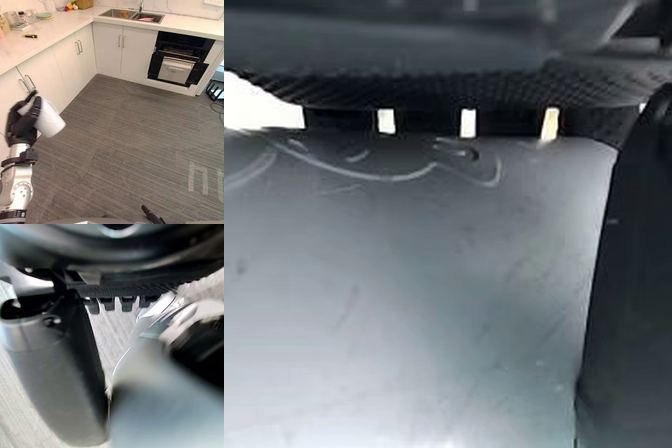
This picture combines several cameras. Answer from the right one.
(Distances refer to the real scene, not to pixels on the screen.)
the point at (435, 202) / the point at (435, 324) distance:
2.0 centimetres.
the point at (551, 352)–the point at (228, 170) distance:
5.5 centimetres.
the point at (338, 218) depth estimate:
7.9 centimetres.
the point at (551, 352) depth value:
7.8 centimetres.
